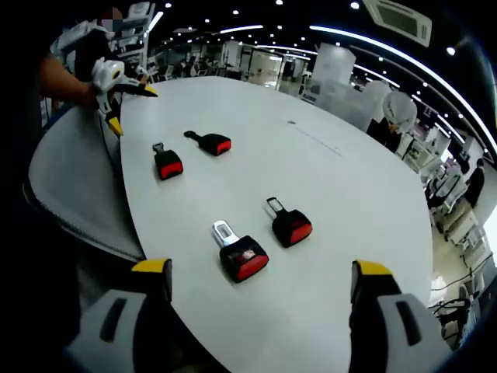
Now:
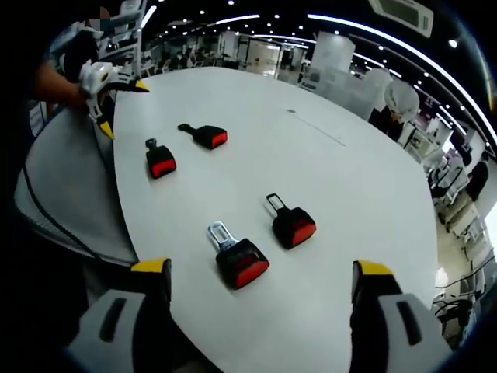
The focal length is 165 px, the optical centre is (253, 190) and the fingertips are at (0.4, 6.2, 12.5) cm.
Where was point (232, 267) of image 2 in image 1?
[234, 261]
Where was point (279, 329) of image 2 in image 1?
[279, 323]
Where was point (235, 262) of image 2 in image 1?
[237, 257]
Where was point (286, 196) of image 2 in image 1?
[285, 199]
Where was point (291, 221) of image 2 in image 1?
[289, 222]
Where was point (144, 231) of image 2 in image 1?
[151, 229]
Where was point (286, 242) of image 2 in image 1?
[285, 241]
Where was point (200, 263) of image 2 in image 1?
[203, 258]
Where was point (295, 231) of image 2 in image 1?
[293, 230]
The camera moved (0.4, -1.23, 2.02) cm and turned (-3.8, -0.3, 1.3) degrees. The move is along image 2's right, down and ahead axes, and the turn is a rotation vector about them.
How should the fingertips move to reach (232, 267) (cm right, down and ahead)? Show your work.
Match in image 1: (234, 261)
Lens distortion: too large to triangulate
Estimated depth ≈ 16.4 cm
Right of the camera ≈ -2.3 cm
Down from the camera ≈ 8.4 cm
Offset = (right, down, depth) − fingertips = (-2.3, 8.4, 16.4) − (0.4, 6.2, 12.5) = (-2.7, 2.2, 3.9) cm
If I closed now, would that point be between the fingertips? no
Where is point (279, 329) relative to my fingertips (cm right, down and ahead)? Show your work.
Match in image 1: (279, 323)
Lens distortion: too large to triangulate
Estimated depth ≈ 13.7 cm
Right of the camera ≈ 2.9 cm
Down from the camera ≈ 15.9 cm
Offset = (right, down, depth) − fingertips = (2.9, 15.9, 13.7) − (0.4, 6.2, 12.5) = (2.5, 9.7, 1.2) cm
If I closed now, would that point be between the fingertips? no
